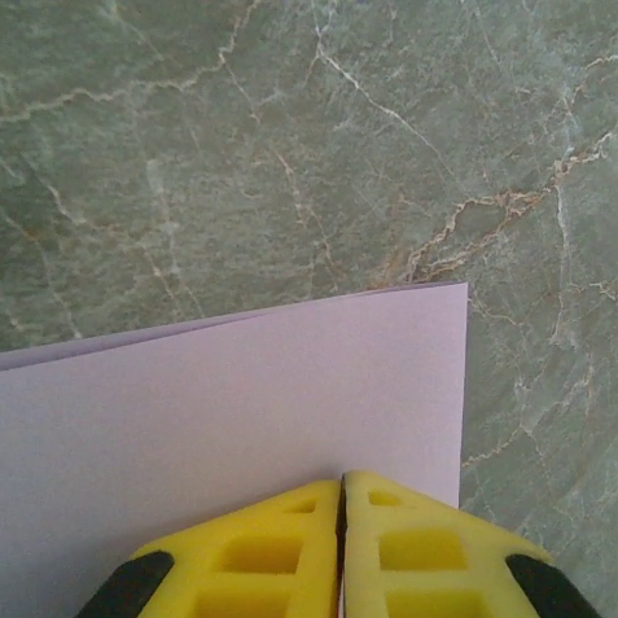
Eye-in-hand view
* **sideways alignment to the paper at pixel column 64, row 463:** left 3.5 centimeters
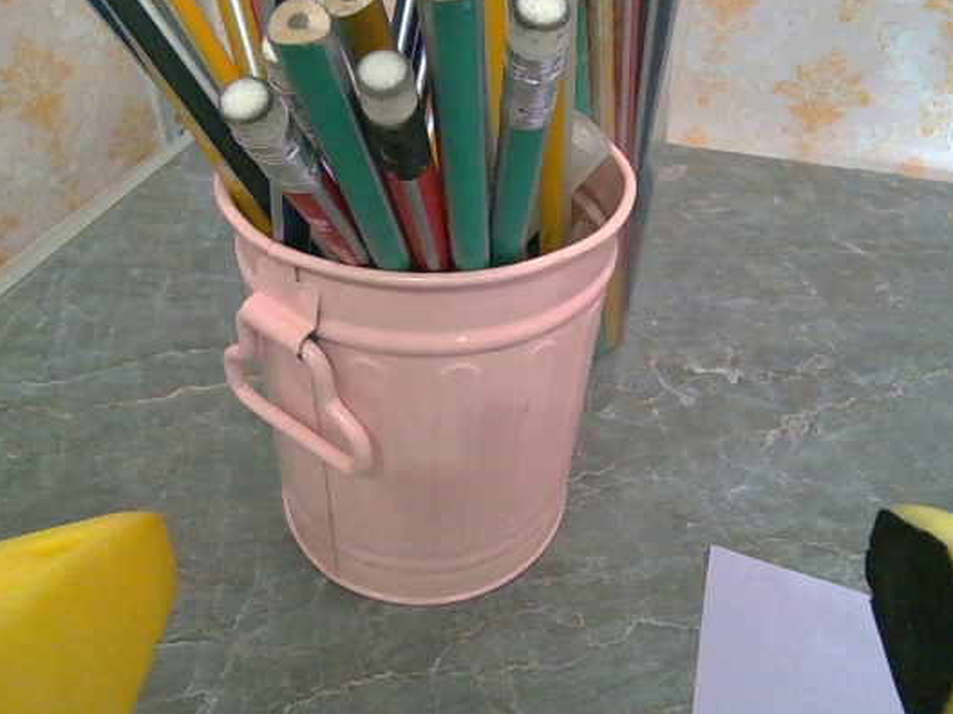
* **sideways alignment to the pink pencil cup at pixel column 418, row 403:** left 2.0 centimeters
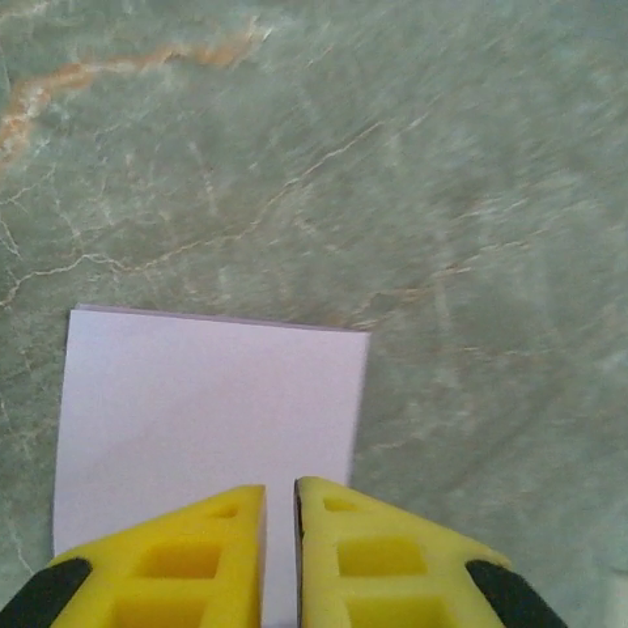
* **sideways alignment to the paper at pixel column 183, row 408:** left 2.9 centimeters
